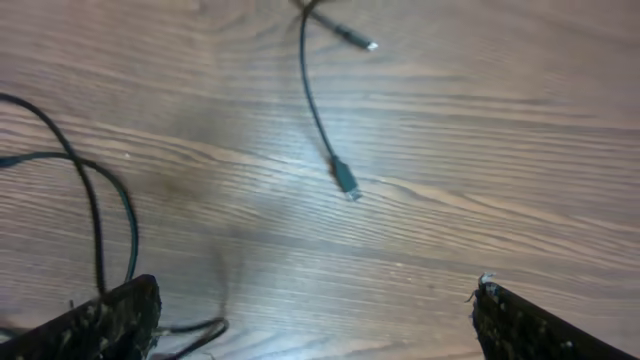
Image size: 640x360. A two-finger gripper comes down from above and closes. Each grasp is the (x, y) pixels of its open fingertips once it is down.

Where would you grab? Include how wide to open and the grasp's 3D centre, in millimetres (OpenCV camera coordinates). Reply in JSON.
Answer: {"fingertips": [[325, 182], [354, 162]], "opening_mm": 35, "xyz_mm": [18, -8, 312]}

